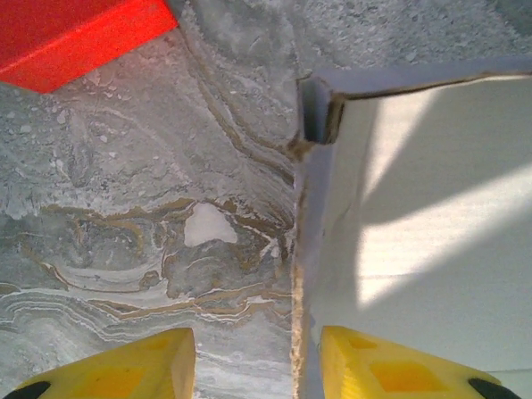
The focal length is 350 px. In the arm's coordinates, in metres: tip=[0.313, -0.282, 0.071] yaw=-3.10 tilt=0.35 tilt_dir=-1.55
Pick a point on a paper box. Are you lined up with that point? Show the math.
Paper box: pixel (425, 223)
Going straight down, the gripper lands at: (254, 285)
Offset right in the image ≈ 0.066 m
Offset up in the image ≈ 0.027 m
Image right, in the arm's axes = (cos(yaw), sin(yaw)) = (cos(-3.10), sin(-3.10)) = (-0.999, -0.042)
Image up, in the arm's axes = (-sin(yaw), cos(yaw)) = (0.042, -0.999)
Move = offset right × image right + offset up × image up = 0.066 × (-0.999, -0.042) + 0.027 × (0.042, -0.999) = (-0.065, -0.030) m
New position = tip + move = (0.313, -0.282) + (-0.065, -0.030) = (0.248, -0.312) m
Distance to move = √((-0.065)² + (-0.030)²) = 0.072 m
Lined up (within 0.02 m)? 0.072 ≥ 0.02, so no
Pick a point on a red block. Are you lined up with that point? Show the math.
Red block: pixel (60, 31)
Going straight down, the gripper lands at: (254, 285)
Offset right in the image ≈ -0.059 m
Offset up in the image ≈ 0.090 m
Image right, in the arm's axes = (cos(yaw), sin(yaw)) = (cos(-3.10), sin(-3.10)) = (-0.999, -0.042)
Image up, in the arm's axes = (-sin(yaw), cos(yaw)) = (0.042, -0.999)
Move = offset right × image right + offset up × image up = -0.059 × (-0.999, -0.042) + 0.090 × (0.042, -0.999) = (0.063, -0.087) m
New position = tip + move = (0.313, -0.282) + (0.063, -0.087) = (0.376, -0.369) m
Distance to move = √(0.063² + (-0.087)²) = 0.107 m
Lined up (within 0.02 m)? 0.107 ≥ 0.02, so no
